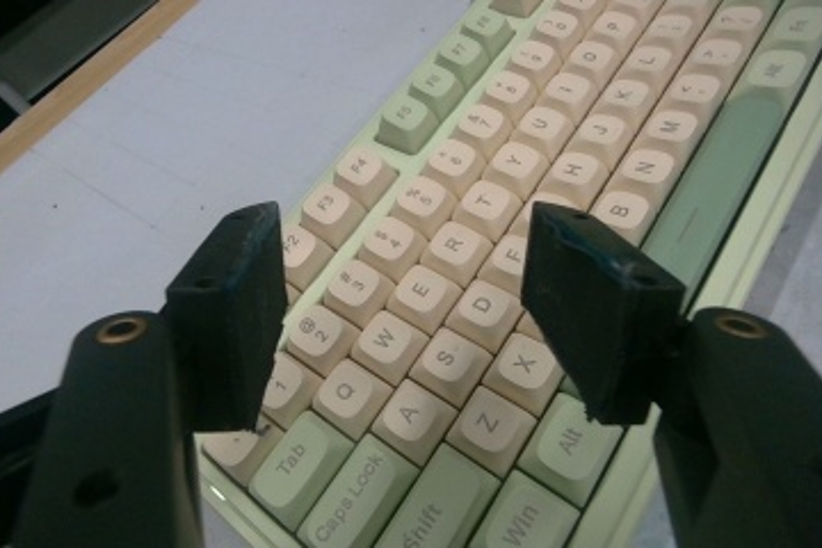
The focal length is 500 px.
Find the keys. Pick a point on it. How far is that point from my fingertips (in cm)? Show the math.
Where the fingertips would meet: pixel (401, 253), depth: about 10.8 cm
Keys: pixel (398, 343), depth: about 14.4 cm
Forward = object depth - fingertip depth = 14.4 - 10.8 = 3.6 cm
Right of the fingertips: about 0.1 cm
Down from the fingertips: about 2.5 cm
Total distance = sqrt(forward^2 + right^2 + down^2) = sqrt(3.6^2 + 0.1^2 + 2.5^2) = 4.4 cm
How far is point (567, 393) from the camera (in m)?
0.13
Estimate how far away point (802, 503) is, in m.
0.05
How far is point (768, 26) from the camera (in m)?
0.18
